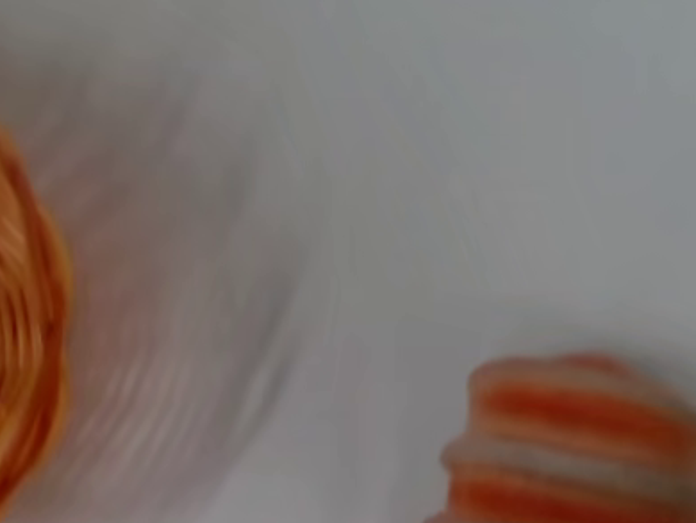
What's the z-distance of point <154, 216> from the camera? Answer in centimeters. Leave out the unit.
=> 29.3
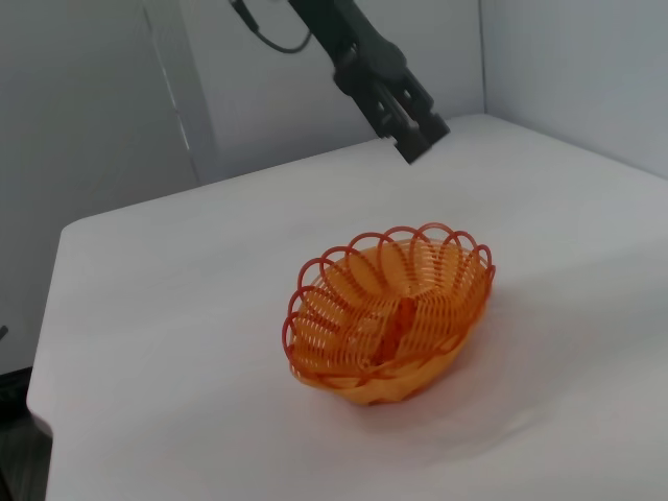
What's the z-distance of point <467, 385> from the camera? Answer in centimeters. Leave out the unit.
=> 39.7
